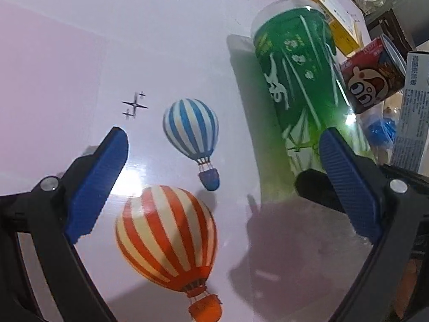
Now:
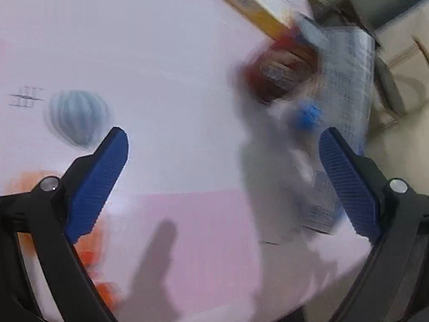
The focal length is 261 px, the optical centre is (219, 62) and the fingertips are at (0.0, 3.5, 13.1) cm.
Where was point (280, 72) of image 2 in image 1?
[363, 89]
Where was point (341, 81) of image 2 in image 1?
[417, 100]
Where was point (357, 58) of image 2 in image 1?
out of view
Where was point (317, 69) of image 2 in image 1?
[394, 87]
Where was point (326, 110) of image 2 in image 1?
[405, 128]
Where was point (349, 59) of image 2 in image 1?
[427, 81]
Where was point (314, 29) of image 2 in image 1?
[393, 49]
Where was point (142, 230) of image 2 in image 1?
[242, 241]
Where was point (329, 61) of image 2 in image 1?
[408, 81]
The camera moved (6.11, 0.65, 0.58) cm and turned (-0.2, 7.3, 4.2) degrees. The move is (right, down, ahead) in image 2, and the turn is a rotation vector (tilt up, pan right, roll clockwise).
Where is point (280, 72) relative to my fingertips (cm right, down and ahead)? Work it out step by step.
Same point in image 1: (363, 89)
Lens distortion: too large to triangulate
Depth ≈ 26.6 cm
Right of the camera ≈ 6.4 cm
Down from the camera ≈ 1.1 cm
Offset = (right, down, depth) - fingertips = (6.4, 1.1, 26.6) - (0.0, 3.5, 13.1) = (6.4, -2.4, 13.5) cm
Between the fingers? no
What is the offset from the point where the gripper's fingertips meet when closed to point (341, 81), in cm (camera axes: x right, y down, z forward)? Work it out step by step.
Same point in image 1: (417, 100)
Lens distortion: too large to triangulate
Depth ≈ 21.6 cm
Right of the camera ≈ 10.9 cm
Down from the camera ≈ 1.7 cm
Offset = (right, down, depth) - fingertips = (10.9, 1.7, 21.6) - (0.0, 3.5, 13.1) = (10.9, -1.8, 8.5) cm
Between the fingers? no
